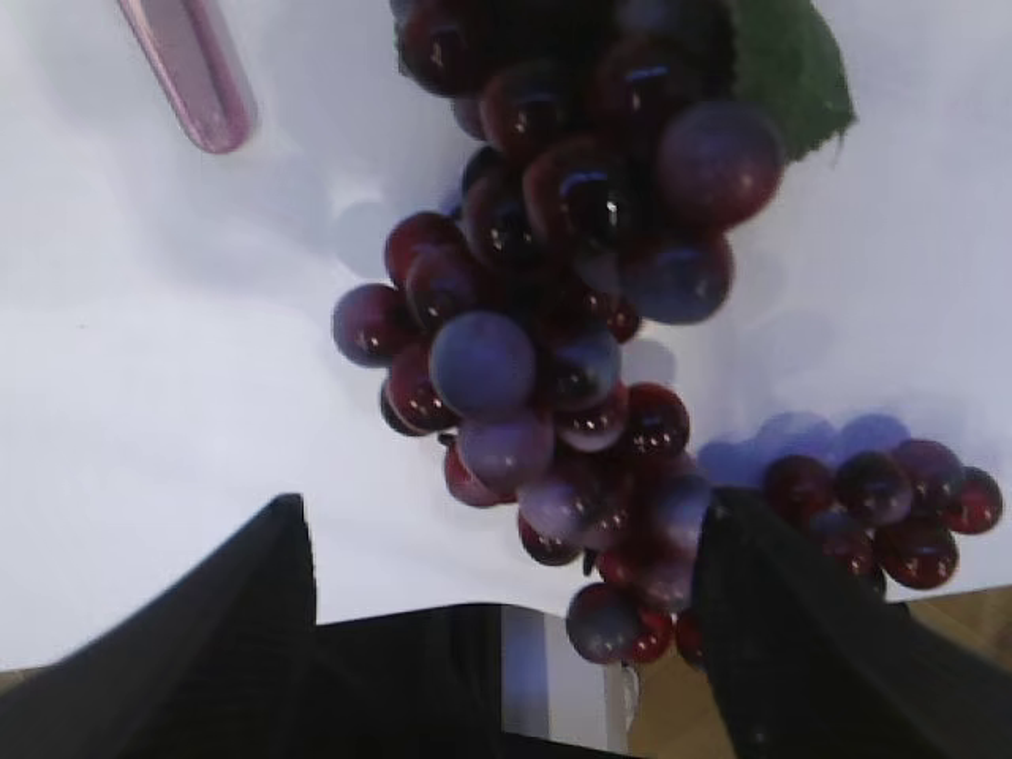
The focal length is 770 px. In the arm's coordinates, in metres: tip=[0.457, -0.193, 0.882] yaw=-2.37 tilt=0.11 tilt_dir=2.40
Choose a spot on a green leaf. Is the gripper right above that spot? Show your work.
Green leaf: pixel (792, 75)
Where the gripper would land: (499, 429)
Error right in the picture ≈ 0.045 m
Error up in the picture ≈ 0.059 m
Picture right, in the arm's axes = (cos(yaw), sin(yaw)) = (cos(-2.37), sin(-2.37)) = (-0.717, -0.697)
Picture up, in the arm's axes = (-sin(yaw), cos(yaw)) = (0.697, -0.717)
Move = error right * picture right + error up * picture up = 0.045 * (-0.717, -0.697) + 0.059 * (0.697, -0.717) = (0.009, -0.074) m
New position = tip + move = (0.457, -0.193) + (0.009, -0.074) = (0.466, -0.267) m
Distance to move = sqrt(0.009^2 + (-0.074)^2) = 0.075 m
Lined up (within 0.02 m)? 0.075 >= 0.02, so no
